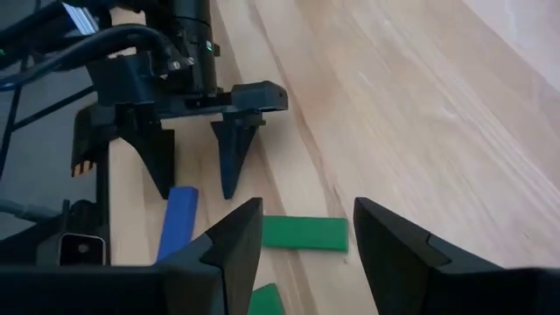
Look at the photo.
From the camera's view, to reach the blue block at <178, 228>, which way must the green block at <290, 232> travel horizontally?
left
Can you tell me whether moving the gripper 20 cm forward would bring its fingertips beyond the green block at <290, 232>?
yep
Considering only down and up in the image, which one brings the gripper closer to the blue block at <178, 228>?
down
